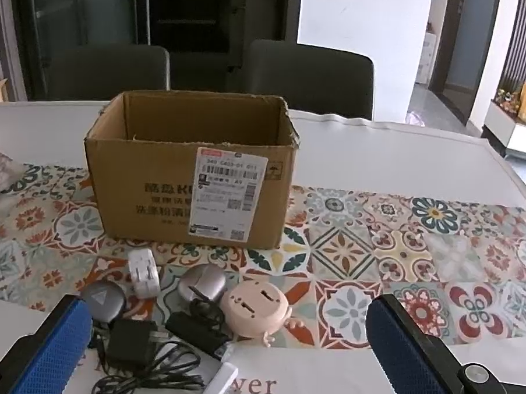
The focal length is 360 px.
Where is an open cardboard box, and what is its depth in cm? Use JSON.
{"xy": [191, 170], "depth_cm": 39.6}
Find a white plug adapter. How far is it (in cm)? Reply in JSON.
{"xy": [144, 272], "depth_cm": 37.7}
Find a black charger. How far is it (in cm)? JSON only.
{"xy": [130, 341], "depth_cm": 32.7}
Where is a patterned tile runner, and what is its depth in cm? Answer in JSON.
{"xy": [398, 252], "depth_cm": 47.0}
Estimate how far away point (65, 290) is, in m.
0.401
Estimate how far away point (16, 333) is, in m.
0.345
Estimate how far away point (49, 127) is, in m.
0.737
